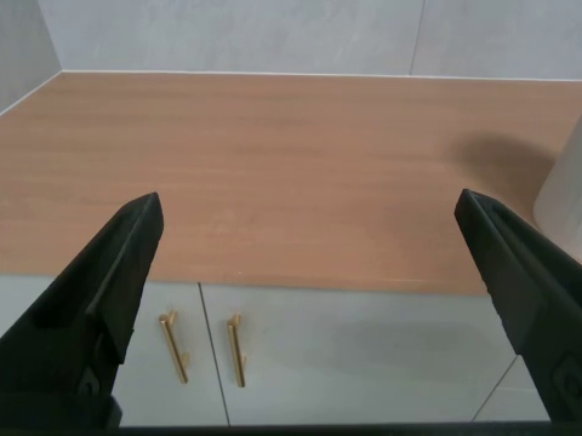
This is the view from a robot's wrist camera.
[INFO] the cabinet handles at (175, 350) depth estimate: 19.8 inches.
[INFO] pixel (461, 153) camera range: 24.9 inches.
[INFO] depth at pixel (214, 411): 27.8 inches.
[INFO] true distance pixel (401, 42) to pixel (180, 207): 24.5 inches.
[INFO] nearest pick (pixel (180, 207), pixel (401, 42)): Pixel (180, 207).
